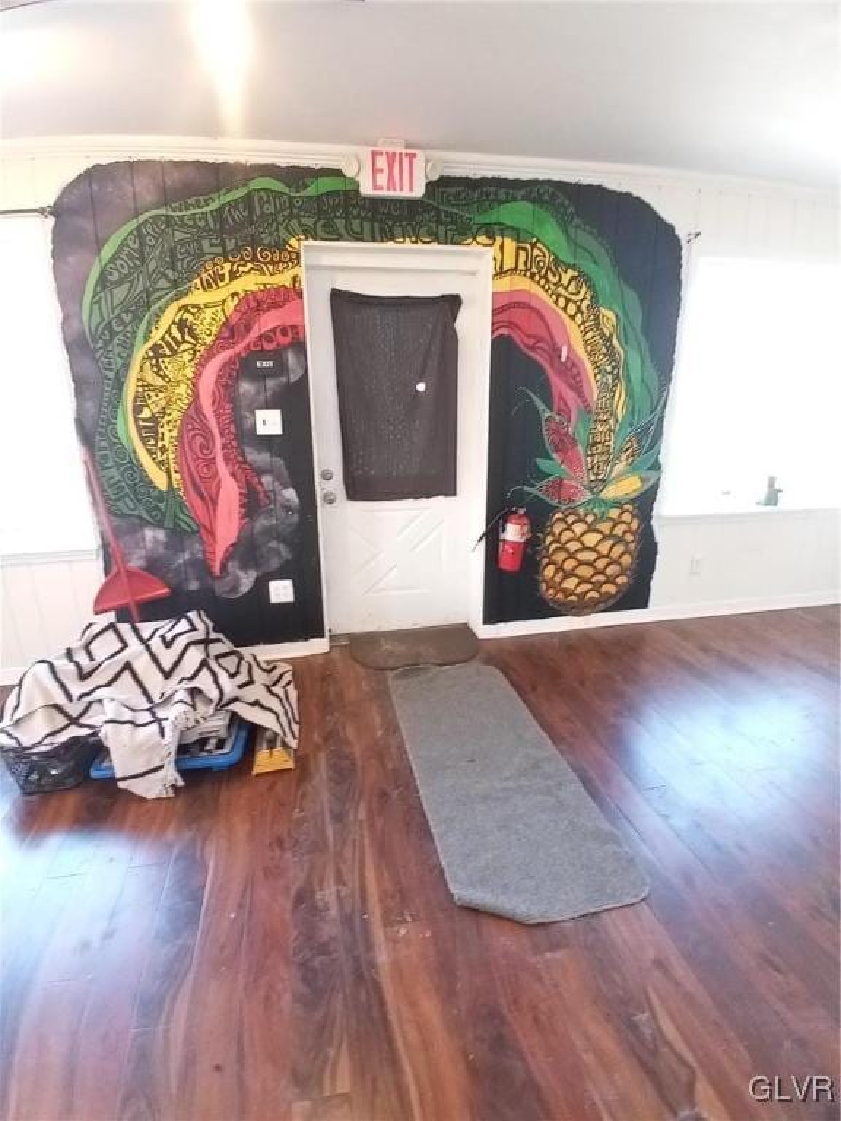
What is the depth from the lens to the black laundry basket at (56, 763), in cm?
192.2
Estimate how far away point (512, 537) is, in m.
2.914
